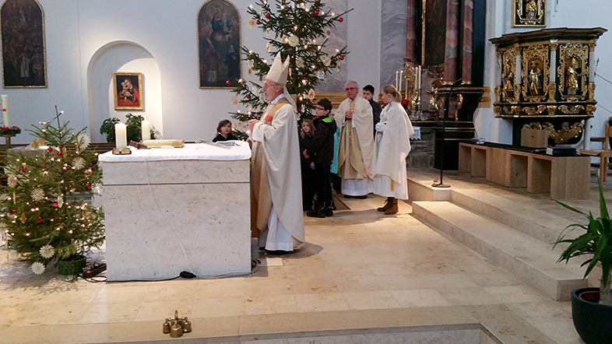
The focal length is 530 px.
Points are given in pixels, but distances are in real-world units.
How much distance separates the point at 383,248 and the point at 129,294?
8.53 ft

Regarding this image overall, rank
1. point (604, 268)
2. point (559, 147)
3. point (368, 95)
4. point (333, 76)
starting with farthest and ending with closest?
point (333, 76) → point (368, 95) → point (559, 147) → point (604, 268)

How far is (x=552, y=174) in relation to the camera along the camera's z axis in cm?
637

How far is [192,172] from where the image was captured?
4.36 meters

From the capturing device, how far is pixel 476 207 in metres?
6.57

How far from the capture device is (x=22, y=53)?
39.2ft

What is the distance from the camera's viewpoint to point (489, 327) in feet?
11.3

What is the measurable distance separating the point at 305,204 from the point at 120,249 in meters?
3.72

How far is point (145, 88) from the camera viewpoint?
12.7 metres

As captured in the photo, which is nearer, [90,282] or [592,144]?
[90,282]

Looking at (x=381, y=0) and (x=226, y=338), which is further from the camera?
(x=381, y=0)

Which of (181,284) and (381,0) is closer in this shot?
(181,284)

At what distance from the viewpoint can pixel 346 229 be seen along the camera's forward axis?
20.8ft

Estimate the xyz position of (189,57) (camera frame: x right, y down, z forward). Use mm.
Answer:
(-2742, -2687, 12375)

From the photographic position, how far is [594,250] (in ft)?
10.4

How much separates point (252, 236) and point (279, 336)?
6.53 ft

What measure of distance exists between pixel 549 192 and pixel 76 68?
10.3 metres

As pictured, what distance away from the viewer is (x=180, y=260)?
14.5ft

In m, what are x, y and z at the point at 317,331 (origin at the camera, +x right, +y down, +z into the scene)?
(0.07, 1.03, 3.38)

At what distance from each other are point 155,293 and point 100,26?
9709 mm

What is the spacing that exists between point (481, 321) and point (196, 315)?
1.94m

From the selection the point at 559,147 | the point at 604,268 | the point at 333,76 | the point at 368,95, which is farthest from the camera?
the point at 333,76

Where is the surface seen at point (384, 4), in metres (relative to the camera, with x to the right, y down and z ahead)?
(1.83, -3.92, 12.27)
